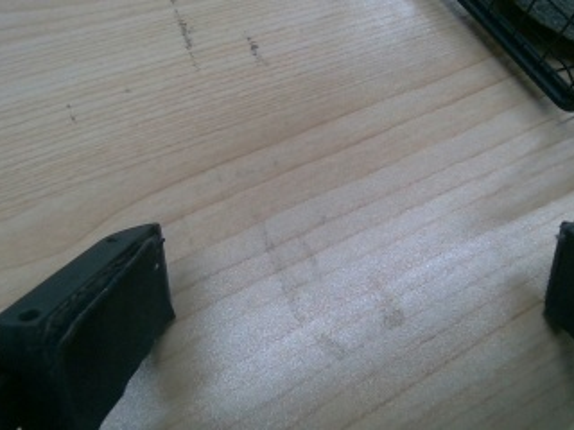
| the spot at pixel x=356, y=119 depth value | 122 mm |
| depth of the spot at pixel x=460, y=101 | 122 mm |
| estimated 3D distance, the spot at pixel x=356, y=119 to the spot at pixel x=212, y=357 | 80 mm |
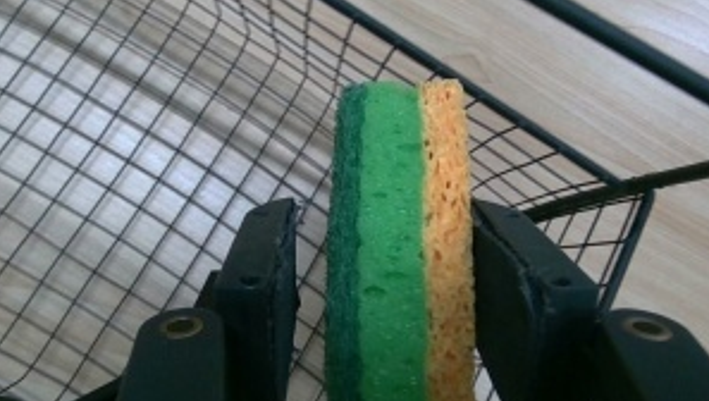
| the spot at pixel x=605, y=216 depth value | 218 mm |
| depth of the spot at pixel x=108, y=311 | 176 mm |
| estimated 3D distance, the spot at pixel x=605, y=216 to the spot at pixel x=180, y=118 | 175 mm |
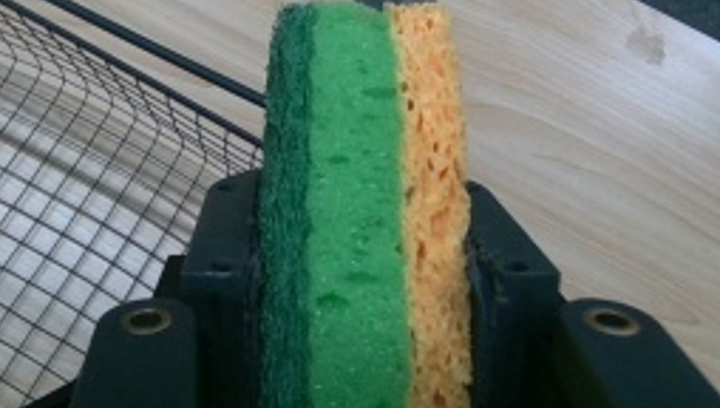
| the spot at pixel x=202, y=94 depth value | 305 mm |
| depth of the spot at pixel x=265, y=256 | 78 mm |
| estimated 3D distance, the spot at pixel x=202, y=94 to the spot at pixel x=661, y=228 | 251 mm |
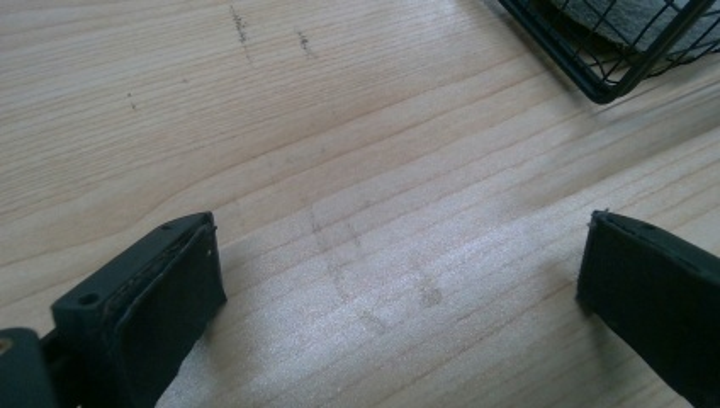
| the spot at pixel x=398, y=351 depth value | 90 mm |
| depth of the spot at pixel x=202, y=157 | 115 mm |
| estimated 3D distance, the spot at pixel x=461, y=186 to the spot at pixel x=213, y=257 | 71 mm |
